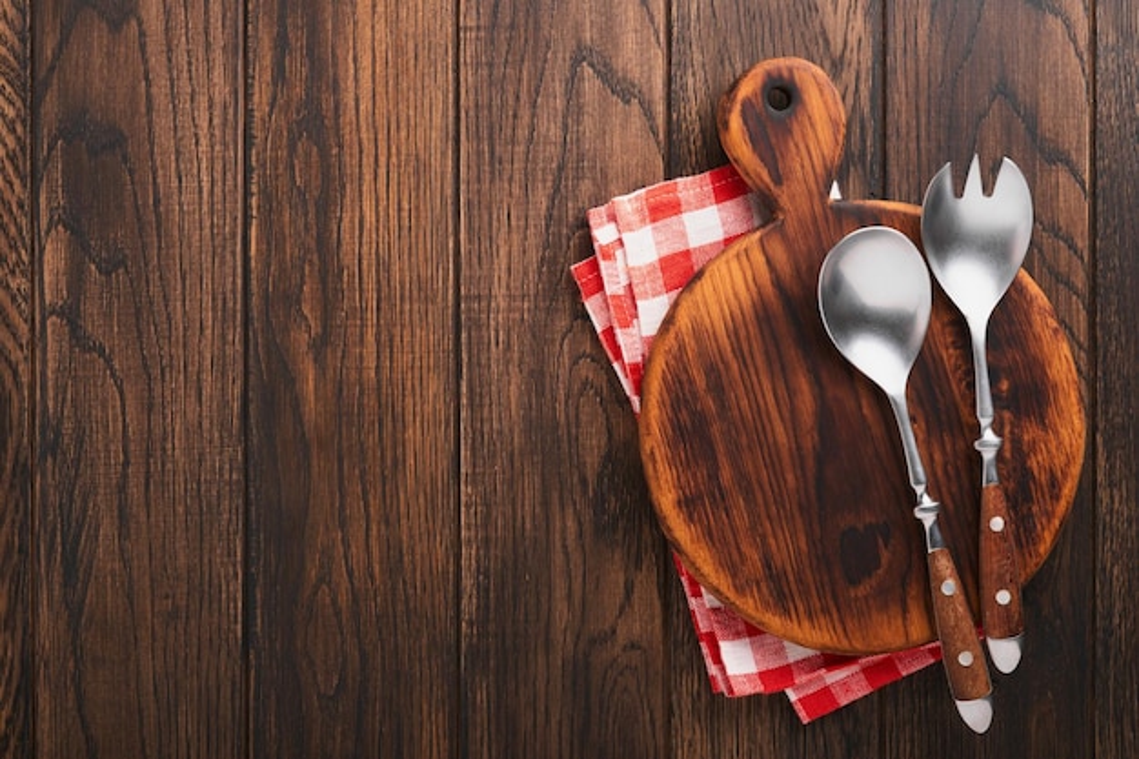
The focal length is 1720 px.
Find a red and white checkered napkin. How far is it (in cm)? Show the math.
Position in the image: (626, 330)
Edges: (632, 193), (806, 718)
Apparent size = √((806 - 632)² + (718 - 193)²) = 553 px
True size ≈ 28.4 cm
Distance = focal length × true size / apparent size = 1720 × 28.4 / 553 = 88.3 cm
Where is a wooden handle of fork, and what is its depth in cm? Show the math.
Position in the image: (997, 568)
Edges: (992, 485), (1005, 637)
Apparent size = √((1005 - 992)² + (637 - 485)²) = 153 px
True size ≈ 7.5 cm
Distance = focal length × true size / apparent size = 1720 × 7.5 / 153 = 84.3 cm
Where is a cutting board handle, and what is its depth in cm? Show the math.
Position in the image: (785, 131)
Edges: (770, 60), (799, 213)
Apparent size = √((799 - 770)² + (213 - 60)²) = 156 px
True size ≈ 7.9 cm
Distance = focal length × true size / apparent size = 1720 × 7.9 / 156 = 87.1 cm
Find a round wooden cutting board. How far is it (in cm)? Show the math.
Position in the image: (821, 425)
Edges: (745, 80), (897, 648)
Apparent size = √((897 - 745)² + (648 - 80)²) = 588 px
True size ≈ 29.7 cm
Distance = focal length × true size / apparent size = 1720 × 29.7 / 588 = 86.9 cm
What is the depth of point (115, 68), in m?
0.89
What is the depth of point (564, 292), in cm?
89.4
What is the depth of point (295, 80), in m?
0.89
